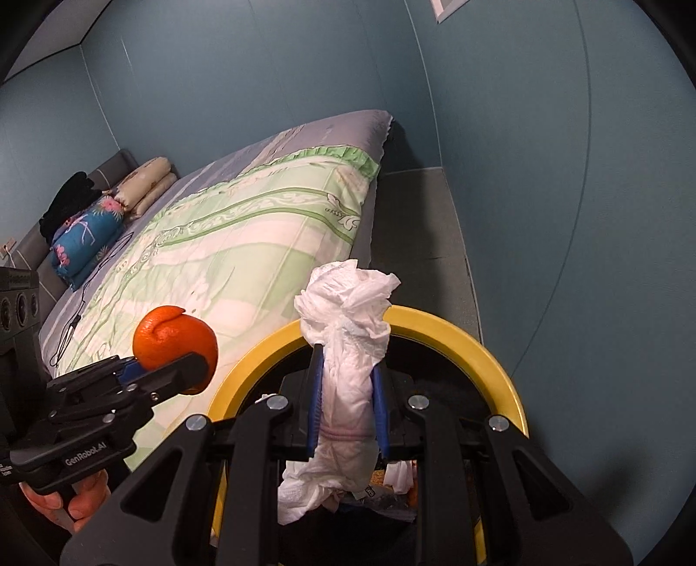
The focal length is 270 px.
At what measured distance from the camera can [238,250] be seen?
43.7cm

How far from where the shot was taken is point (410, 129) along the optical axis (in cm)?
140.9

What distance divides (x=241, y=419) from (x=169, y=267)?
0.634 meters

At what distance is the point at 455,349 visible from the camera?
0.199 m

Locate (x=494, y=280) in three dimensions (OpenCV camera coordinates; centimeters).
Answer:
(34.9, -0.5, 56.8)

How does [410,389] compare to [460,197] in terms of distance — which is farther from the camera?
[460,197]

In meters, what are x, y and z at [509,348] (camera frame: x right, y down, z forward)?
(0.319, 0.130, 0.447)

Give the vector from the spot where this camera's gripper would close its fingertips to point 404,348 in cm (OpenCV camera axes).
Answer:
(5.1, 2.4, 11.0)

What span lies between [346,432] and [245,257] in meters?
0.372

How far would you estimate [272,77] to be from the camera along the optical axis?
1248 mm

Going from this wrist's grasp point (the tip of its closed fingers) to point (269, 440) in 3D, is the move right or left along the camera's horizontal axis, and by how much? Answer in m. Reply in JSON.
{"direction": "left", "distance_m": 0.023}

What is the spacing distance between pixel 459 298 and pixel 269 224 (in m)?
0.677

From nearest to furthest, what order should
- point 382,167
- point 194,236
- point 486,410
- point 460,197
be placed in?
point 486,410 < point 194,236 < point 460,197 < point 382,167

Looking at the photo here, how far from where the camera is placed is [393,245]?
1151mm

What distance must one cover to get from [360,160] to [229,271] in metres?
0.568

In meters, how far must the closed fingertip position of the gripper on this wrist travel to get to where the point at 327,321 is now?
0.026

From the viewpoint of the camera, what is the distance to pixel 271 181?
2.087ft

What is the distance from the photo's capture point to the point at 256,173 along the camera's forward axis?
2.504ft

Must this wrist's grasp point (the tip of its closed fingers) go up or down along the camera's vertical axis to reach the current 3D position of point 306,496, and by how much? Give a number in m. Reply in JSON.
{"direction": "down", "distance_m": 0.068}

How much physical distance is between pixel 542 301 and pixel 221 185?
0.992 meters

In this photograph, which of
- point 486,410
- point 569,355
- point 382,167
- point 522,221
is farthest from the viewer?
point 382,167

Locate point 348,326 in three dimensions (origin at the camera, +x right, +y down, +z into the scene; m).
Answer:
(0.000, 0.017, 0.107)

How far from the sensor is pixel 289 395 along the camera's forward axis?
8.5cm

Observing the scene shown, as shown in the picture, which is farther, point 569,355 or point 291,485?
point 569,355

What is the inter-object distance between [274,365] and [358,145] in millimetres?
848

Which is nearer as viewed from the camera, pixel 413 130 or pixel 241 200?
pixel 241 200

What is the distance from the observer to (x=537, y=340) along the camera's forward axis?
300 millimetres
